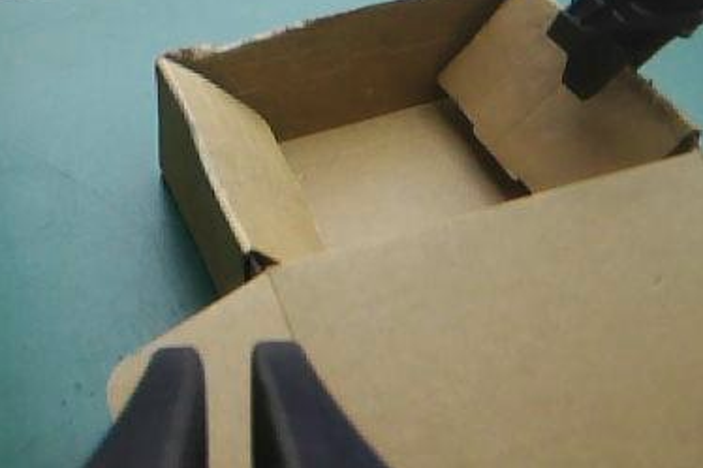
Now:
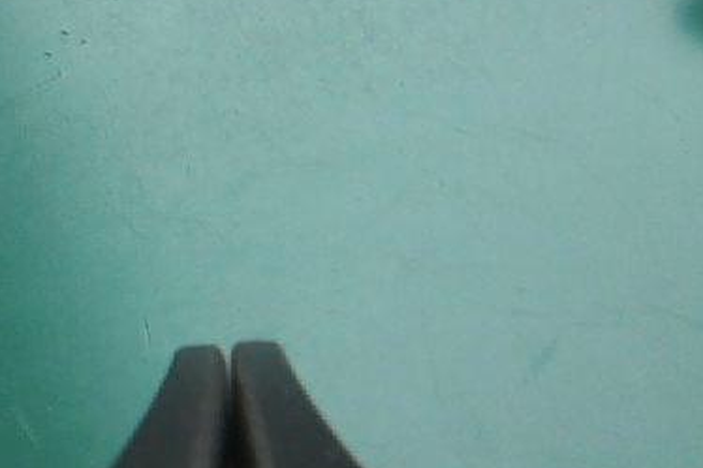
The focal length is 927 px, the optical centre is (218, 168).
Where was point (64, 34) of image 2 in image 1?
[78, 386]
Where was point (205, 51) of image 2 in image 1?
hidden
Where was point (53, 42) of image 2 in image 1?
[68, 392]
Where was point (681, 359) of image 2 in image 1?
out of view
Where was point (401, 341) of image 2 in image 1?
out of view
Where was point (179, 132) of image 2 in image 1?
out of view
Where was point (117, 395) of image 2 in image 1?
out of view
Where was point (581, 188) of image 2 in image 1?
out of view
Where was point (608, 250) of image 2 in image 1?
out of view
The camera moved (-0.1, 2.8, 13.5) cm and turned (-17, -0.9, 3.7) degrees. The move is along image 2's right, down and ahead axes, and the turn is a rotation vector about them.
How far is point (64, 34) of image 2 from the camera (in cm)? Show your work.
Match in image 1: (78, 386)
Lens distortion: small
Without the rotation = (78, 386) rotated by (17, 0.9, -3.7) degrees = (102, 115)
Disparity in y = 115 − 34 = 81 px
Pixels from centre = 115 − 168 = -53 px
Depth = (focal length × move down − pixels from centre × move ahead) ÷ disparity = (927 × 2.8 − (-53) × 13.5) ÷ 81 = (2595.6 − (-715.5)) ÷ 81 = 3311.1 ÷ 81 = 40.9 cm
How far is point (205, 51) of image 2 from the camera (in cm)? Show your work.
Match in image 1: hidden, so can't triangulate
Estimated depth ≈ 40.6 cm
